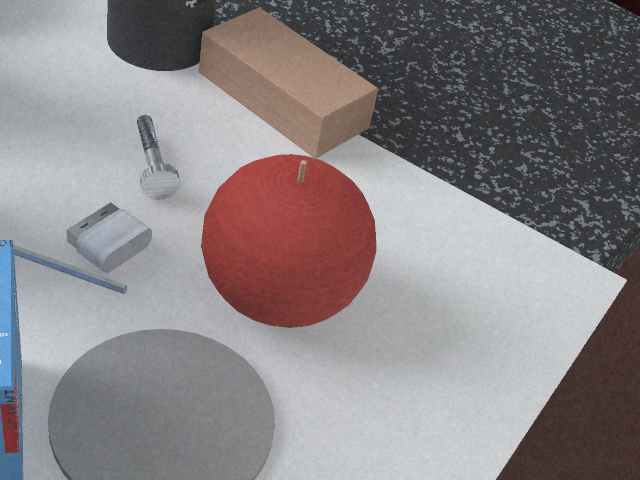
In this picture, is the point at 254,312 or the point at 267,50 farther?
the point at 267,50

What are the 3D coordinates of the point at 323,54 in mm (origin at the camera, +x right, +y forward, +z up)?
(2, 576, 101)

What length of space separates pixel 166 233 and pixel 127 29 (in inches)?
5.42

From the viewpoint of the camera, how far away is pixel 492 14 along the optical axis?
2.259 feet

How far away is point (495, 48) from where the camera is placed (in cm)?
66.1

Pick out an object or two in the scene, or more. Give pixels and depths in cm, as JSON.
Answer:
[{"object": "plug", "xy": [109, 237], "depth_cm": 47.7}, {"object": "coaster", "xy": [161, 411], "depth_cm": 42.5}]

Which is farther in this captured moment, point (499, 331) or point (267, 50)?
point (267, 50)

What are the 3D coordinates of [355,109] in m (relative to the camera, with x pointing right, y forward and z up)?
(0.019, 0.557, 0.069)

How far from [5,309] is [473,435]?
0.20 m

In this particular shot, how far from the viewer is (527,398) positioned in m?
0.46

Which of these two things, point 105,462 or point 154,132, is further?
point 154,132

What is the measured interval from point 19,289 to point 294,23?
266 millimetres

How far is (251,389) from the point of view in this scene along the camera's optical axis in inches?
17.30

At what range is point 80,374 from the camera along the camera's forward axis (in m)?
0.43

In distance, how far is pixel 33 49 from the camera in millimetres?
586

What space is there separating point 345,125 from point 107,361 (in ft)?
0.63

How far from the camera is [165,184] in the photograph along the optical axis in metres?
0.51

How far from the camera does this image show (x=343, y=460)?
0.43 meters
